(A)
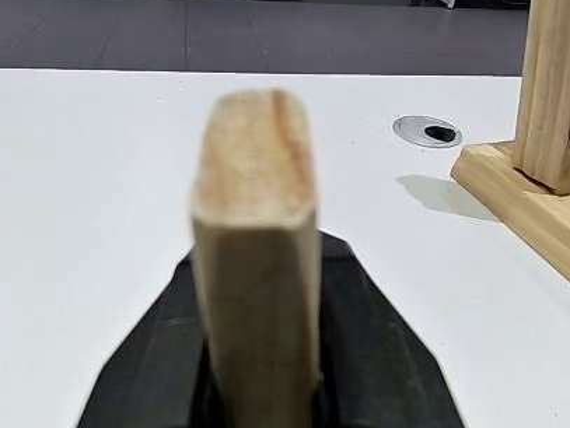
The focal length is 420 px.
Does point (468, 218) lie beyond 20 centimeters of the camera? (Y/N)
Y.
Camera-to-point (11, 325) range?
18.2 centimeters.
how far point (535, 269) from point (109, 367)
24.1 centimeters.
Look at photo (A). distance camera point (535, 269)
23.4 centimeters.
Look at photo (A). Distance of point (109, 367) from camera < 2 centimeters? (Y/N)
N.
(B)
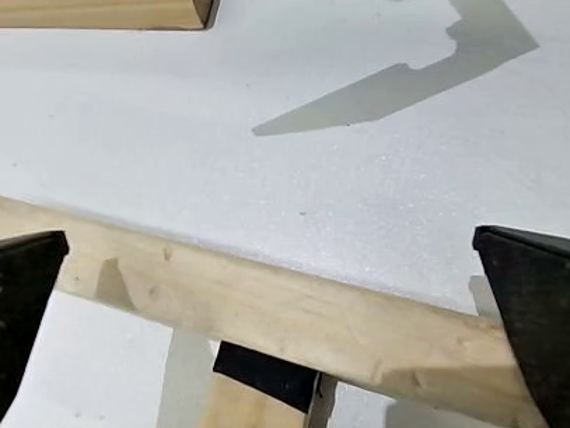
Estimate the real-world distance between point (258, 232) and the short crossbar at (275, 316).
4.2 centimeters.
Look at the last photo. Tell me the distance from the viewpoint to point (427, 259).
12.5 centimeters.
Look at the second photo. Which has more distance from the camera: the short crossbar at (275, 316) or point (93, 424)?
Point (93, 424).
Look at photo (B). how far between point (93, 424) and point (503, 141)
15.5 centimeters.
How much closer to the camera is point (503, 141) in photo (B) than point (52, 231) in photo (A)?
9.9 centimeters.
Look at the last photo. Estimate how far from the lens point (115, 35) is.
19.3 centimeters.
